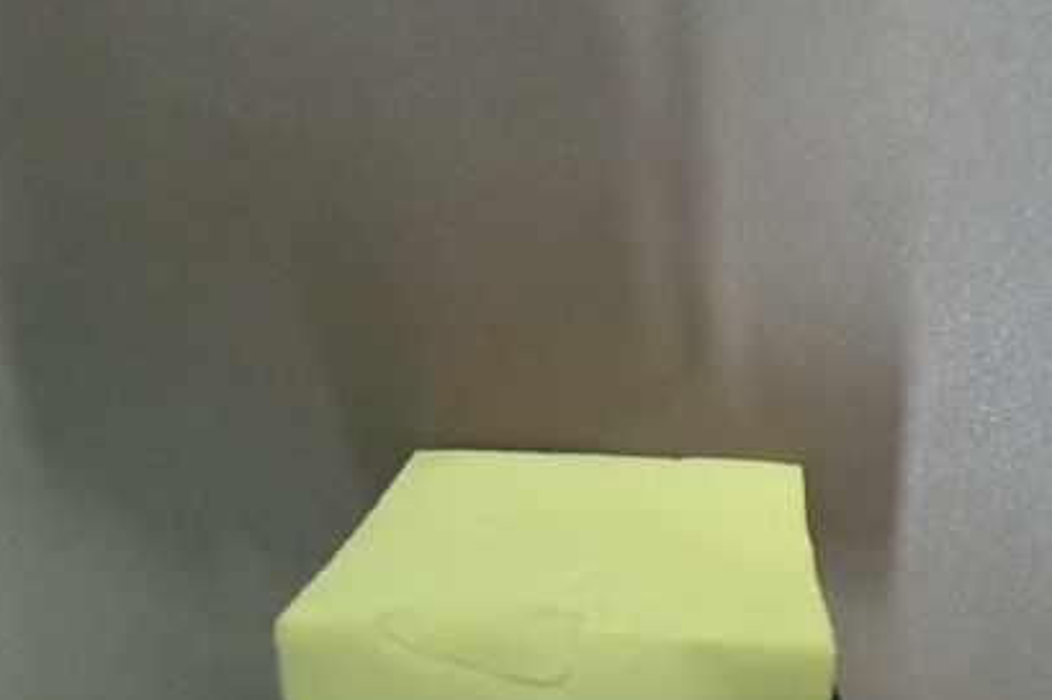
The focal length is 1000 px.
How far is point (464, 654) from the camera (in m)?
0.106
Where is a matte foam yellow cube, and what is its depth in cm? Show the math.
Pixel: (556, 672)
Edges: (286, 696), (829, 696)
Apparent size = 829 - 286 = 543 px
True size: about 6.0 cm
Distance from the camera = focal length * true size / apparent size = 1000 * 6.0 / 543 = 11.0 cm
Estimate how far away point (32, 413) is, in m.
0.173
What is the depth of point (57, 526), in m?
0.177
